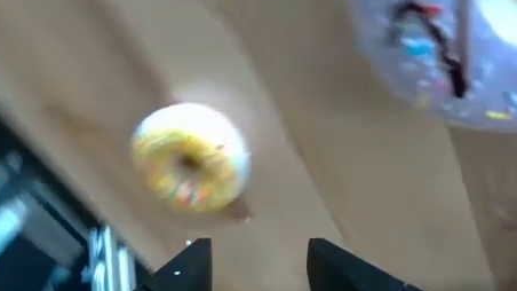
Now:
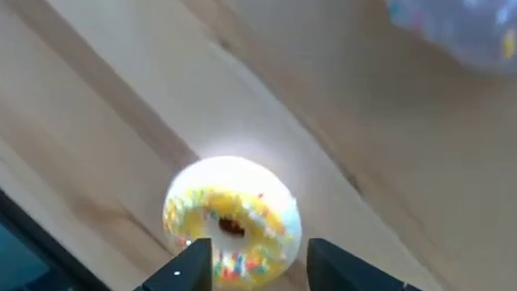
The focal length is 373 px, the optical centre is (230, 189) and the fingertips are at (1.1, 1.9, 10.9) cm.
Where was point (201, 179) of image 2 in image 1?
[173, 123]
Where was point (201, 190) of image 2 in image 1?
[171, 134]
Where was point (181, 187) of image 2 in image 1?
[154, 125]
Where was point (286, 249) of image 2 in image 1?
[233, 189]
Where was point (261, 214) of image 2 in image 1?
[218, 162]
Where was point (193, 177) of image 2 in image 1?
[167, 118]
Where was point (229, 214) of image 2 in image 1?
[191, 156]
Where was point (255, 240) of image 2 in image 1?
[209, 178]
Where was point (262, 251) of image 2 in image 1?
[213, 188]
